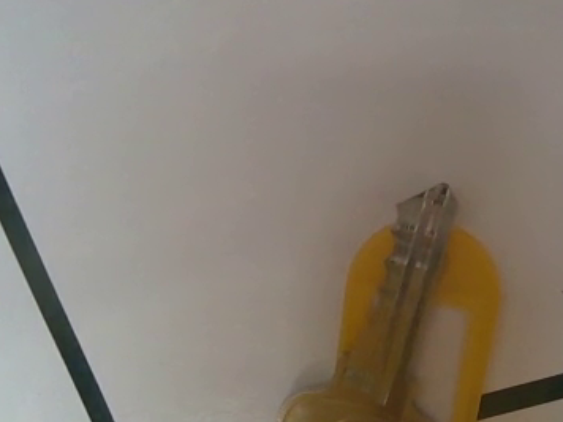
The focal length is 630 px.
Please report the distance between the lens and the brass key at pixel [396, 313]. ~0.088 metres
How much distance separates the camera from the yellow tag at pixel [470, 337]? ~0.087 metres
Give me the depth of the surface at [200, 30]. ~0.090 metres
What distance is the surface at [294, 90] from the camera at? ~0.089 metres
